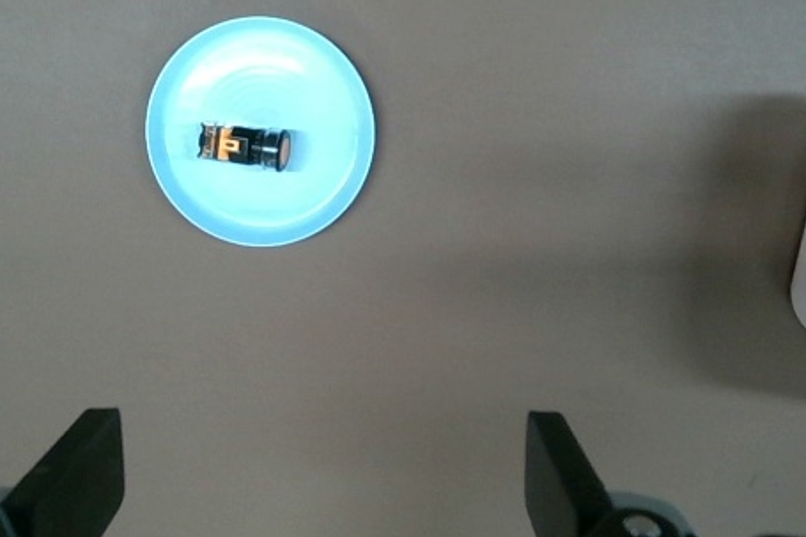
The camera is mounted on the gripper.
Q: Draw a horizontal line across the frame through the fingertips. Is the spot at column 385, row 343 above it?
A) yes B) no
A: A) yes
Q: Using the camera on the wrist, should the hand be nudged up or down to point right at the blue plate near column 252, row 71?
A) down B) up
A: B) up
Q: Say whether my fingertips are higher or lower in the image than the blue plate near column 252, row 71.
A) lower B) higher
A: A) lower
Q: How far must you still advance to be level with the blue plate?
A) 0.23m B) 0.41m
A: B) 0.41m
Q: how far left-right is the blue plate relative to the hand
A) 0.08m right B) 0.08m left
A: B) 0.08m left
